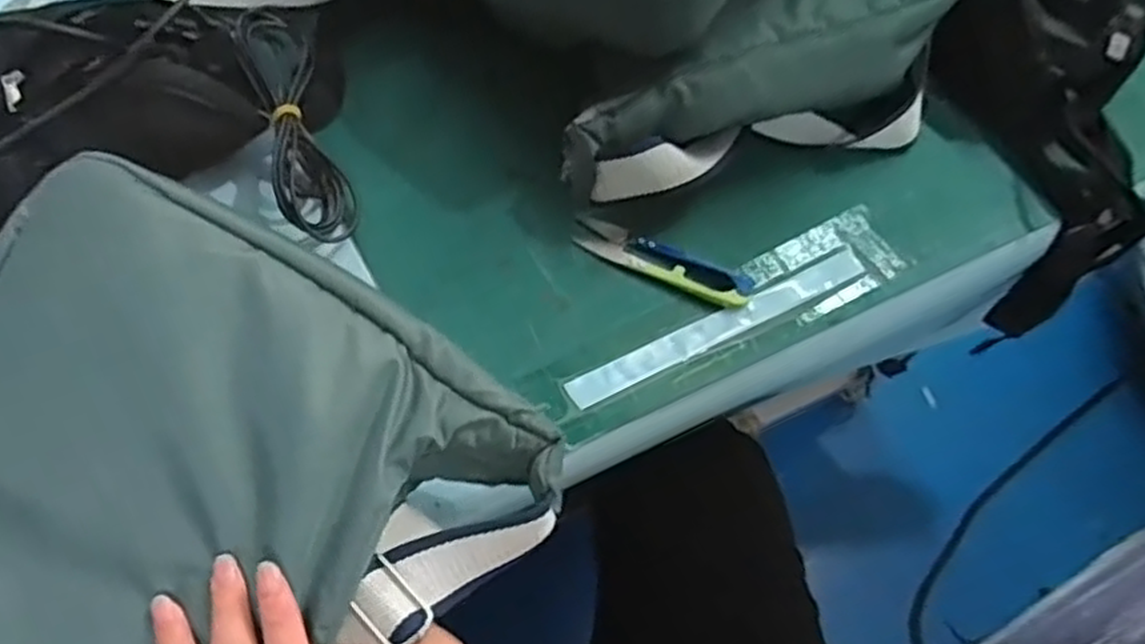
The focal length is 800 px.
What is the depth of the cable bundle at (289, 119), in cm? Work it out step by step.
Opposite edges: (273, 9), (337, 242)
Real span ~ 15.6 cm
Span in the image = sqrt((337 - 273)**2 + (242 - 9)**2) = 242 px
Depth = focal length * real span / span in the image = 800 * 15.6 / 242 = 51.6 cm
